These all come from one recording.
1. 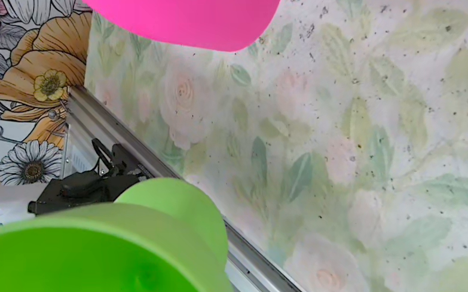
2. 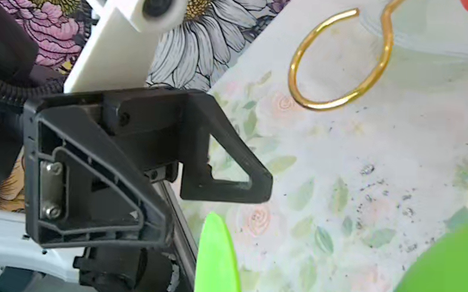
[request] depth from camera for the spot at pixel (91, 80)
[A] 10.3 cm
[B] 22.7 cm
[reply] B
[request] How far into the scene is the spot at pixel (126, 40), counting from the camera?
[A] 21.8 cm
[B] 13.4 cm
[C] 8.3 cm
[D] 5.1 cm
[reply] A
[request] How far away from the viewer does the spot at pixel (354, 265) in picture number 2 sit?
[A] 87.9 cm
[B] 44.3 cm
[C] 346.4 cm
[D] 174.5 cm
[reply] B
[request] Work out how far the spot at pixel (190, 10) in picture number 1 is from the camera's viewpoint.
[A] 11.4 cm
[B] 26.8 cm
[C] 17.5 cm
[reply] C
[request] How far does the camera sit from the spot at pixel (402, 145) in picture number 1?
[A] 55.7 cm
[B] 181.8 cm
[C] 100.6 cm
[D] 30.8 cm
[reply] D
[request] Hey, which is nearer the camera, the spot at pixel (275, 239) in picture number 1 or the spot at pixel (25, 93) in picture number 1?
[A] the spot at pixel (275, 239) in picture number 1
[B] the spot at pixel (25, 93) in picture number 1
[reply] A
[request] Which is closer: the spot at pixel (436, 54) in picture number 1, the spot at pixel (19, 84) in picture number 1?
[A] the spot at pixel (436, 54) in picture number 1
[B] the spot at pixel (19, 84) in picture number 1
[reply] A
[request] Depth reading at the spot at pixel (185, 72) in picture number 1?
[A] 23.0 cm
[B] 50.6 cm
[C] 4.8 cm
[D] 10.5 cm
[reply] B
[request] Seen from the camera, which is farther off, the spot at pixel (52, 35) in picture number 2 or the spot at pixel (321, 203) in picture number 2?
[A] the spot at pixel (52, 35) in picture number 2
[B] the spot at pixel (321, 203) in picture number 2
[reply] A
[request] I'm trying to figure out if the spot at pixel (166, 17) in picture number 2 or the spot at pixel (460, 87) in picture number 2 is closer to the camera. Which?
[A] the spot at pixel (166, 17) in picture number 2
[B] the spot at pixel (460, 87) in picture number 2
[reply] A
